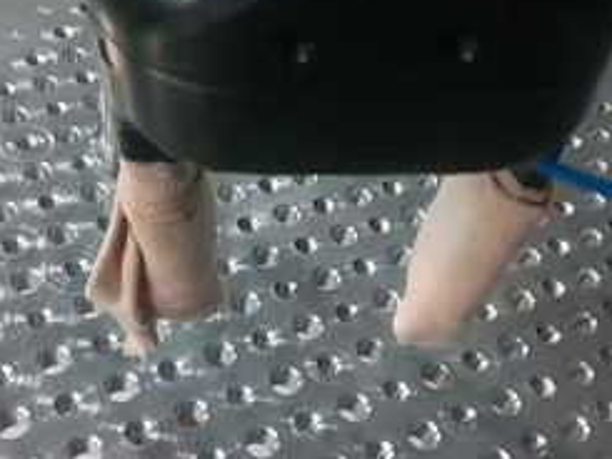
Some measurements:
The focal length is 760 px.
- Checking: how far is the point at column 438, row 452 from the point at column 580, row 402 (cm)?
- 5.0 cm.
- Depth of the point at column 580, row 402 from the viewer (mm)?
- 225 mm.
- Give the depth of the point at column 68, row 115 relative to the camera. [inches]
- 10.5 in.
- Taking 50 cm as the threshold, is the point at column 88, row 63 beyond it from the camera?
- No.
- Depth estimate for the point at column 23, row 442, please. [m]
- 0.186 m.
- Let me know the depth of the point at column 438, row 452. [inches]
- 8.1 in.
